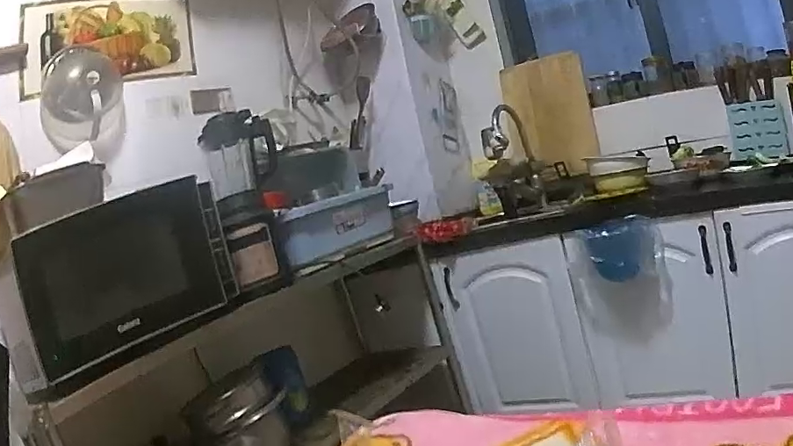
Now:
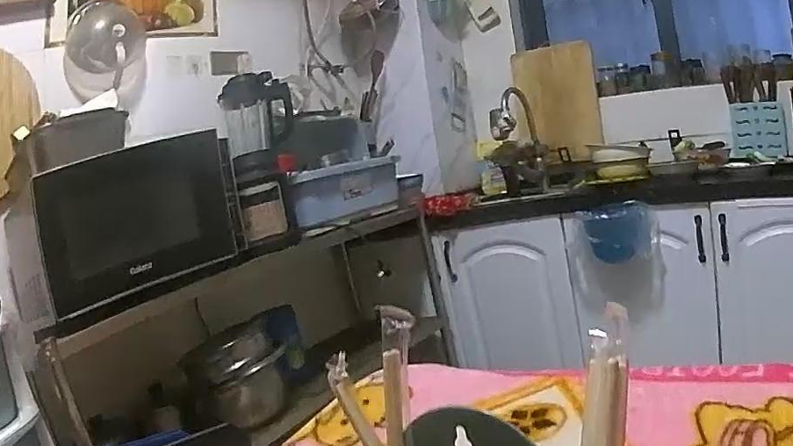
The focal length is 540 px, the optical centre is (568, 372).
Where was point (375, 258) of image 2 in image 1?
[373, 292]
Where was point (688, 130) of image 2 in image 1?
[685, 135]
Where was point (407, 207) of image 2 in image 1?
[402, 236]
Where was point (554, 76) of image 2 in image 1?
[545, 90]
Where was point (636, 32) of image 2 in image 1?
[625, 38]
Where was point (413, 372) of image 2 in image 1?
[411, 423]
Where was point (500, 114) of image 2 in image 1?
[491, 133]
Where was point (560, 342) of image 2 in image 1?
[569, 365]
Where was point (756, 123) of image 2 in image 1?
[755, 123]
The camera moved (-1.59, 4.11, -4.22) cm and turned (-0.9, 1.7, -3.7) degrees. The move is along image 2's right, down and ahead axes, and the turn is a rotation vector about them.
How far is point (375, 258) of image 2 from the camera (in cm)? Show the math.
Same point in image 1: (373, 292)
Lens distortion: too large to triangulate
Depth ≈ 167.6 cm
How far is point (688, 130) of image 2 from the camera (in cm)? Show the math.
Same point in image 1: (685, 135)
Lens distortion: too large to triangulate
Depth ≈ 172.4 cm
